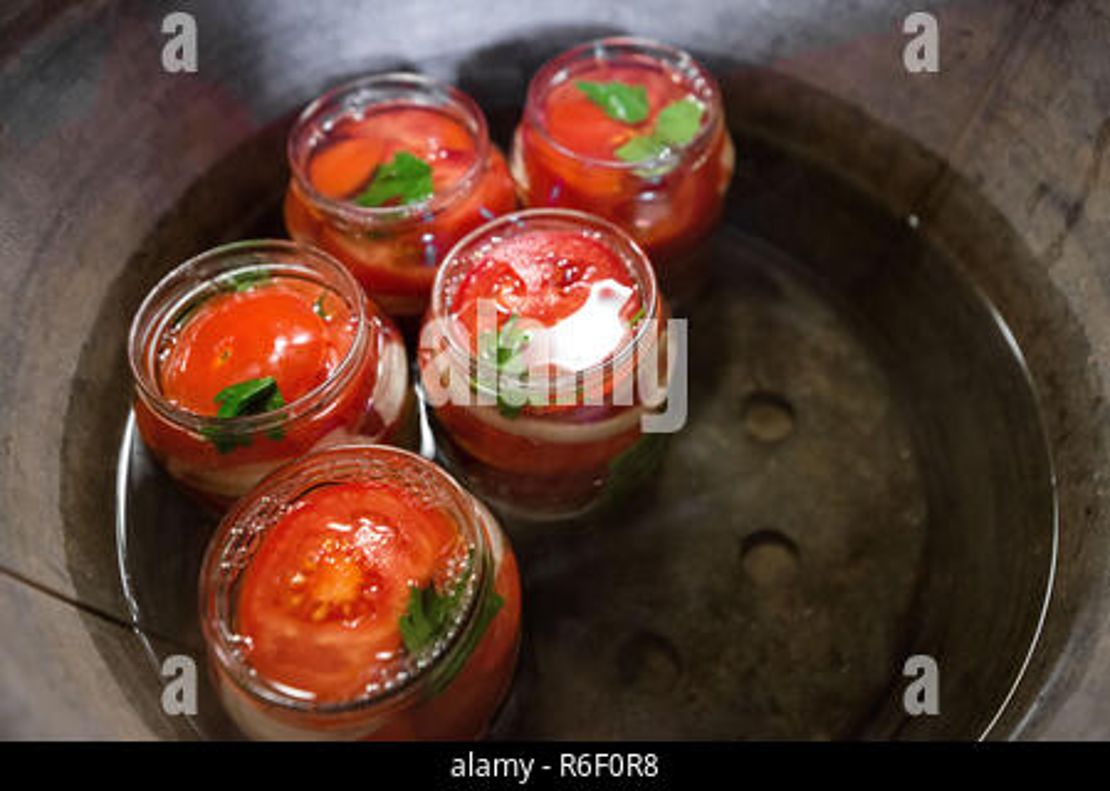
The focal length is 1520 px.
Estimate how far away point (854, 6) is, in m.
0.52
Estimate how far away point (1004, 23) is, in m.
0.49
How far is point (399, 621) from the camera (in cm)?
41.5
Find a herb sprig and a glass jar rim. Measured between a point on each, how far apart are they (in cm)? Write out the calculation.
Herb sprig: pixel (438, 621), depth ≈ 41.6 cm
Glass jar rim: pixel (297, 488), depth ≈ 44.1 cm
Difference across the image ≈ 5.5 cm
Depth difference = 44.1 − 41.6 = 2.5 cm
Straight-line distance = √(difference across the image² + depth difference²) = √(5.5² + 2.5²) = 6.0 cm
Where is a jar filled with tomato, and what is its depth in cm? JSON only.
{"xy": [362, 601], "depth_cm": 41.7}
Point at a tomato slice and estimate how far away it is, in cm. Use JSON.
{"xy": [339, 587], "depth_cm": 41.8}
